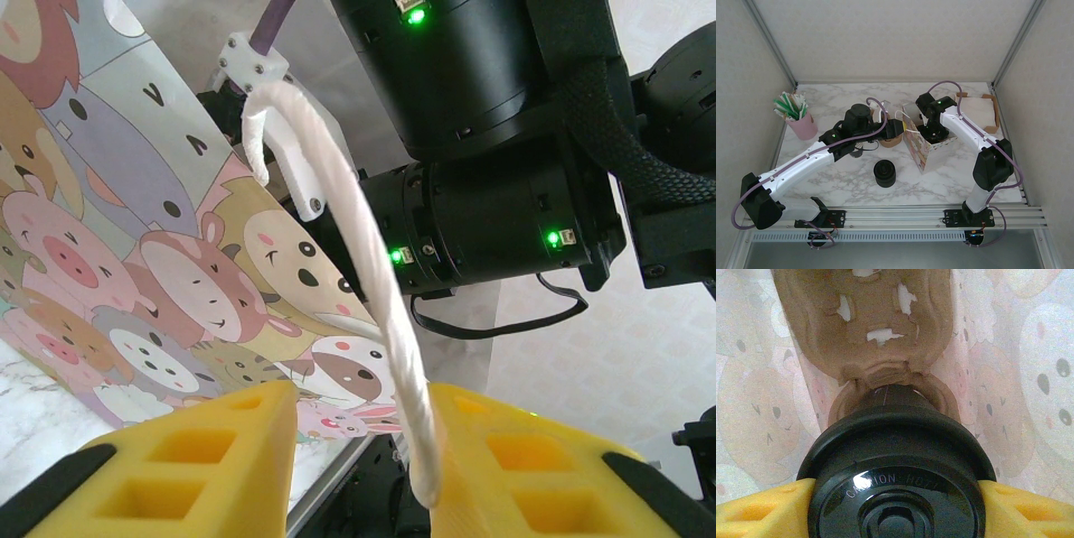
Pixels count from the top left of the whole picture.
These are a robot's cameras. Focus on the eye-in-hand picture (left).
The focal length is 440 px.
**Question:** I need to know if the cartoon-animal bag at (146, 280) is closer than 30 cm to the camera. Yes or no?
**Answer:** Yes.

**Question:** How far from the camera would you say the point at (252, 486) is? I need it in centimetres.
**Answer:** Approximately 6.3 cm.

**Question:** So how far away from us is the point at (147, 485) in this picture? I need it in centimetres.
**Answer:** Approximately 5.8 cm.

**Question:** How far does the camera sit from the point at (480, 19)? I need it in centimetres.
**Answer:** Approximately 11.2 cm.

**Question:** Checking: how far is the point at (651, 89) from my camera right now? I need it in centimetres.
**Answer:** Approximately 14.1 cm.

